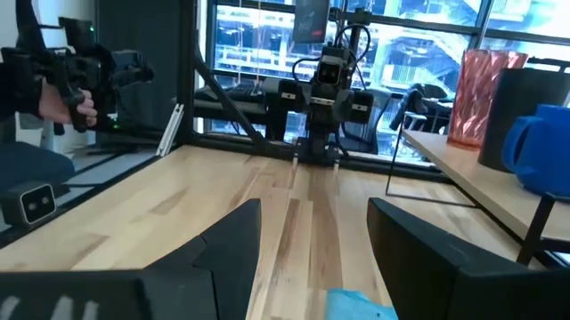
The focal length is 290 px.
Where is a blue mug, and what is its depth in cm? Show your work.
Position in the image: (541, 165)
Opposite edges: (535, 114), (535, 192)
Size in the image = 192 − 114 = 78 px
Real size ≈ 8.5 cm
Depth = focal length × real size / size in the image = 290 × 8.5 / 78 = 31.6 cm
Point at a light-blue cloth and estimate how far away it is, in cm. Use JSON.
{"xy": [349, 305], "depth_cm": 30.4}
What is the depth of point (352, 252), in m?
0.417
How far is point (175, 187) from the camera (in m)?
0.545
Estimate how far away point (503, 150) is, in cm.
31.3
